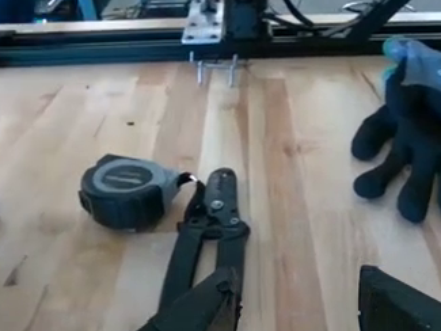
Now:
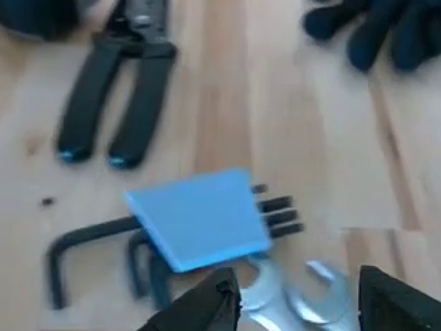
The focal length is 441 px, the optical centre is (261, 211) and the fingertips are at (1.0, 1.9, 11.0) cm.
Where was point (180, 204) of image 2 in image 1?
out of view
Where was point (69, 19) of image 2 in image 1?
[159, 213]
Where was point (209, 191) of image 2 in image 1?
out of view
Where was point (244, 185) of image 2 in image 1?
out of view
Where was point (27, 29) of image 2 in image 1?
[126, 226]
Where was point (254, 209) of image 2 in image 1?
out of view
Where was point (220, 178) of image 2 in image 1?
out of view
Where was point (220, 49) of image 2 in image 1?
[284, 219]
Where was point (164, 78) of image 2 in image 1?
[242, 256]
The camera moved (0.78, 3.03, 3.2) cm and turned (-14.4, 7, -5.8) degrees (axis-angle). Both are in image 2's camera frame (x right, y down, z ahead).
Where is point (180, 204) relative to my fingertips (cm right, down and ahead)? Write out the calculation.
Match in image 1: out of view, so can't triangulate
Depth by eye ≈ 19.3 cm
Right of the camera = (x − centre x) × depth ÷ focal length = (180 − 261) × 19.3 ÷ 441 = -3.5 cm
Down from the camera = (y − centre y) × depth ÷ focal length = (204 − 211) × 19.3 ÷ 441 = -0.3 cm
Offset = (right, down, depth) − fingertips = (-3.5, -0.3, 19.3) − (1.0, 1.9, 11.0) = (-4.5, -2.2, 8.3) cm
Between the fingers? no
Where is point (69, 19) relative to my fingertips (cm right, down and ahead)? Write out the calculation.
Match in image 1: (159, 213)
Lens distortion: small
Corrected for the turn = (159, 213) rotated by (14.4, -7, 5.8) degrees = (102, 84)
Disparity in y = 84 − 19 = 65 px
Pixels from centre = 84 − 211 = -127 px
Depth = (focal length × move down − pixels from centre × move ahead) ÷ disparity = (441 × 3.03 − (-127) × 3.2) ÷ 65 = (1336.23 − (-406.4)) ÷ 65 = 1742.63 ÷ 65 = 26.8 cm
Right of the camera = (x − centre x) × depth ÷ focal length = (69 − 261) × 26.8 ÷ 441 = -11.7 cm
Down from the camera = (y − centre y) × depth ÷ focal length = (19 − 211) × 26.8 ÷ 441 = -11.7 cm
Offset = (right, down, depth) − fingertips = (-11.7, -11.7, 26.8) − (1.0, 1.9, 11.0) = (-12.7, -13.6, 15.8) cm
Between the fingers? no
